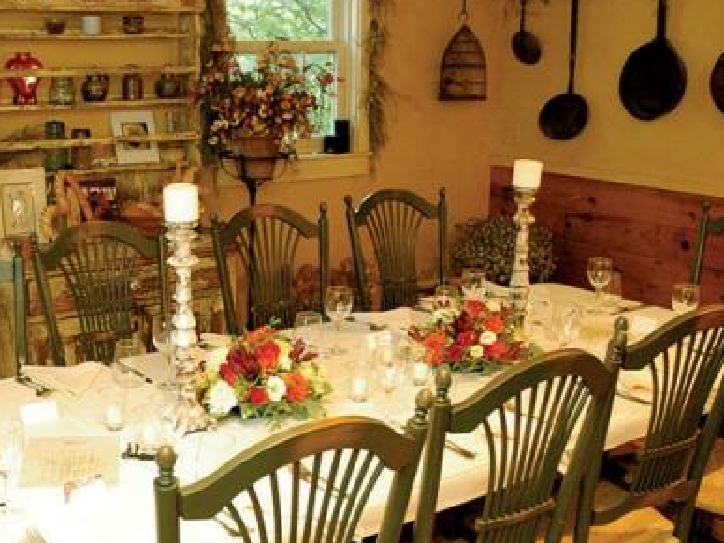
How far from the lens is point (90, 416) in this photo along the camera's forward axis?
2213 millimetres

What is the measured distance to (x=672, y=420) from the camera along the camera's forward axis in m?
2.35

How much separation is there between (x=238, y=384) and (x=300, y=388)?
0.14m

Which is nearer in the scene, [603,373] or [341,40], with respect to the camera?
[603,373]

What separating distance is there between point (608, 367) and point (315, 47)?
302 cm

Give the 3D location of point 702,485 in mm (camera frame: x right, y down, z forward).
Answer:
(921, 583, 2789)

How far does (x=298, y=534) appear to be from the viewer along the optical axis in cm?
171

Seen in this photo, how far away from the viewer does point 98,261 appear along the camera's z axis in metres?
2.96

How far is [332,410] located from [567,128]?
307 cm

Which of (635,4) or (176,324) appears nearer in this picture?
(176,324)

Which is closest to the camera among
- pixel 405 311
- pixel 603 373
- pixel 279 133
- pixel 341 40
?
pixel 603 373

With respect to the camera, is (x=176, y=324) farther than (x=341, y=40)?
No

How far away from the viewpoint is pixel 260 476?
1404 millimetres

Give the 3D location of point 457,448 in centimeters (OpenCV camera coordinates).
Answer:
(20, 38, 216)

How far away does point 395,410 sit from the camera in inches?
92.6

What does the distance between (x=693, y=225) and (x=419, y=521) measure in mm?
3176

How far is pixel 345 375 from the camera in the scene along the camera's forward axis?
8.44 ft

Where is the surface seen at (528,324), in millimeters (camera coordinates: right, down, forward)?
(507, 163, 3066)

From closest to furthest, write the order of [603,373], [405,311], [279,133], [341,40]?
[603,373], [405,311], [279,133], [341,40]

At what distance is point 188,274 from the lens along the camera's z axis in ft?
7.41

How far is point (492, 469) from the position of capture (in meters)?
1.89

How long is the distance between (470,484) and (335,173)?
9.25 feet

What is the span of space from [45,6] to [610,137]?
277 cm
